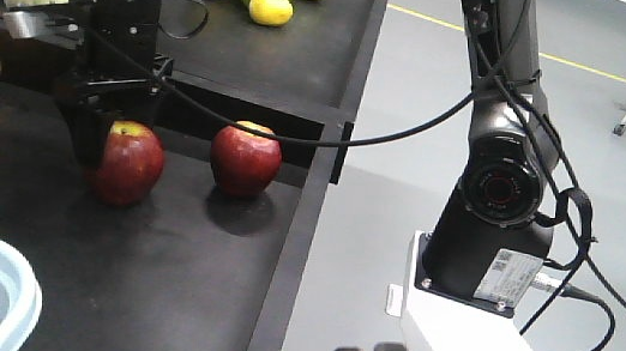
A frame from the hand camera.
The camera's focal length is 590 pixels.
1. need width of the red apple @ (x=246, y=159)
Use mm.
72 mm
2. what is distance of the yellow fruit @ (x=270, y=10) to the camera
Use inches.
Roughly 41.6 in from the viewpoint.
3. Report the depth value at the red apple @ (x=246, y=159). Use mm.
It's roughly 638 mm from the lens.
